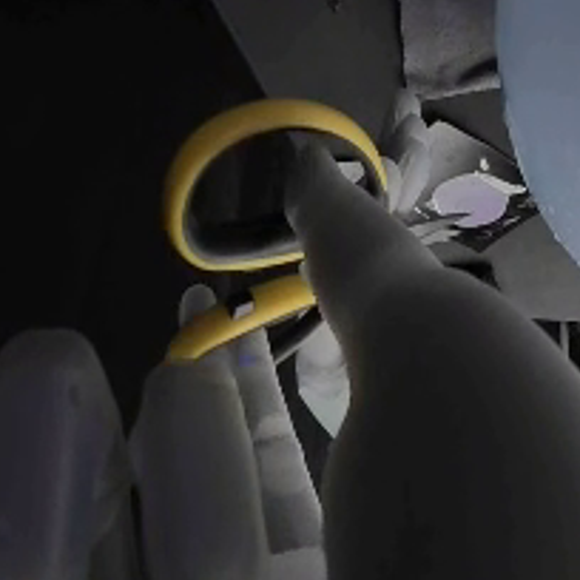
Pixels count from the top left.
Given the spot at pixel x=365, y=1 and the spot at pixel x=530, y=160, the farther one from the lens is the spot at pixel x=365, y=1.
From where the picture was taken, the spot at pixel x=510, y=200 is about 39.9cm away.
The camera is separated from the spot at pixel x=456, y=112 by 32.2cm.
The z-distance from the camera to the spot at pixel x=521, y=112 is 11.9cm.
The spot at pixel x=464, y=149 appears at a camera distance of 35.3cm.
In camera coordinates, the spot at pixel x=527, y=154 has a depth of 12.5cm.
